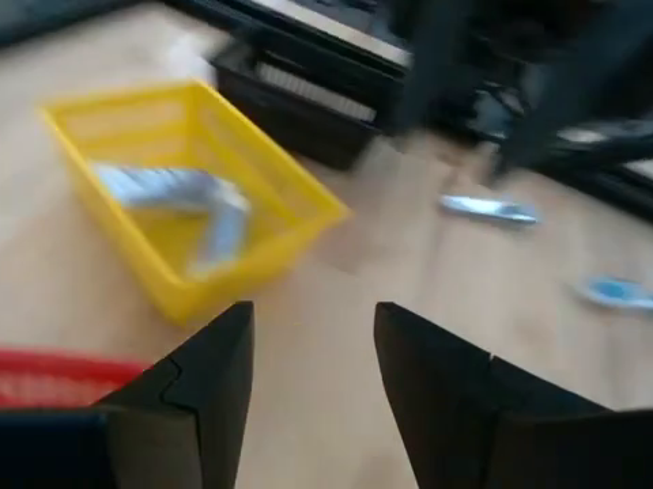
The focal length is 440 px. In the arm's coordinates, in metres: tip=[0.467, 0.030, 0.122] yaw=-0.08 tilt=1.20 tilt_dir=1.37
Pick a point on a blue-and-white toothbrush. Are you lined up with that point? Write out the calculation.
Blue-and-white toothbrush: pixel (614, 292)
Where the gripper would land if it went straight down: below the picture
Offset right in the picture: about 0.277 m
Offset up in the picture: about 0.152 m
Picture right, in the arm's axes = (cos(yaw), sin(yaw)) = (cos(-0.08), sin(-0.08)) = (0.997, -0.080)
Picture up, in the arm's axes = (-sin(yaw), cos(yaw)) = (0.080, 0.997)
Move = offset right * picture right + offset up * picture up = 0.277 * (0.997, -0.080) + 0.152 * (0.080, 0.997) = (0.288, 0.129) m
New position = tip + move = (0.467, 0.030) + (0.288, 0.129) = (0.755, 0.159) m
Length of the move = sqrt(0.288^2 + 0.129^2) = 0.316 m
Lined up (within 0.02 m)? 0.316 >= 0.02, so no
